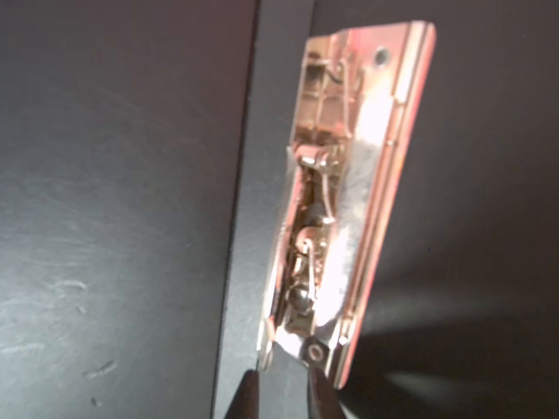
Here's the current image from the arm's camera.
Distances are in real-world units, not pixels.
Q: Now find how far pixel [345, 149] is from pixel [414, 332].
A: around 5.2 cm
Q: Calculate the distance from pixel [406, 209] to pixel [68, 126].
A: around 10.0 cm
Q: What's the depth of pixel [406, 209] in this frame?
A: around 7.6 cm
